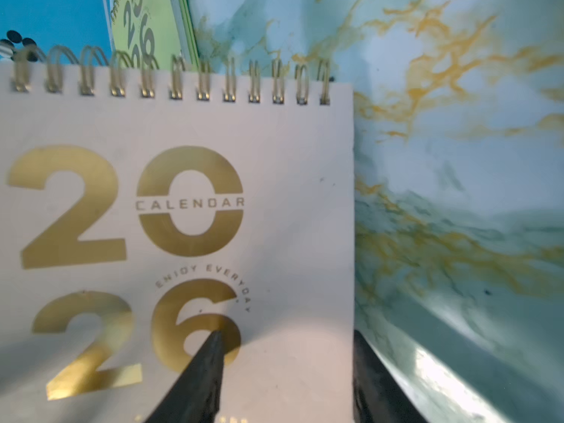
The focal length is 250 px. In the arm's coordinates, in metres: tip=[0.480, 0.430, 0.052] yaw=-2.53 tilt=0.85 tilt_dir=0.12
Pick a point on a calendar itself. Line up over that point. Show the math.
Calendar itself: pixel (129, 209)
Where the gripper would land: (279, 345)
Gap right in the picture ≈ -0.029 m
Gap up in the picture ≈ 0.049 m
Picture right, in the arm's axes = (cos(yaw), sin(yaw)) = (cos(-2.53), sin(-2.53)) = (-0.819, -0.574)
Picture up, in the arm's axes = (-sin(yaw), cos(yaw)) = (0.574, -0.819)
Move = gap right × picture right + gap up × picture up = -0.029 × (-0.819, -0.574) + 0.049 × (0.574, -0.819) = (0.052, -0.023) m
Goal = tip + move = (0.480, 0.430) + (0.052, -0.023) = (0.532, 0.407) m
Distance to move = √(0.052² + (-0.023)²) = 0.057 m
Already lined up (within 0.02 m)? 0.057 ≥ 0.02, so no
